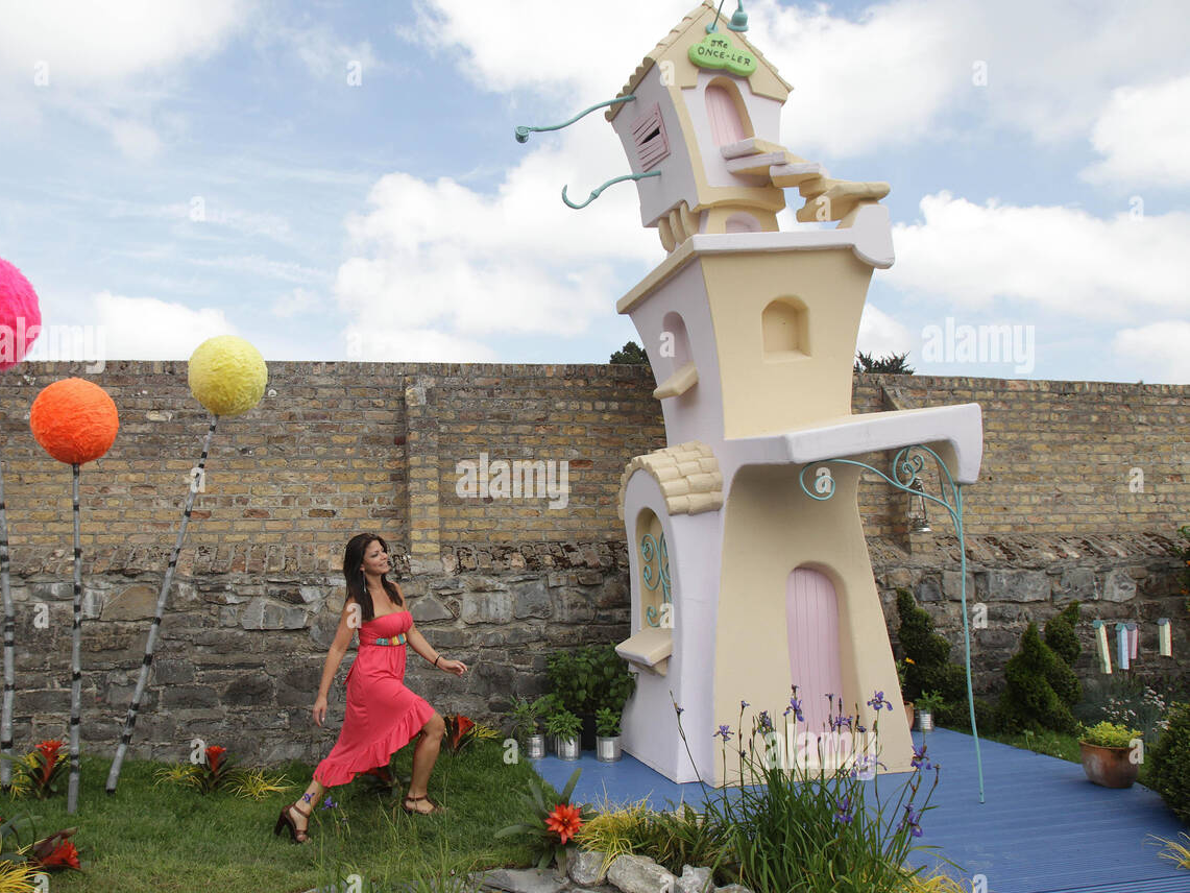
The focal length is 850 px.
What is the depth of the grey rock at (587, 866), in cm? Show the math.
Endpoints: (568, 869), (606, 869)
Real span ≈ 19.1 cm
Span in pixels = 606 - 568 = 38 px
Depth = focal length × real span / span in pixels = 850 × 19.1 / 38 = 427.2 cm
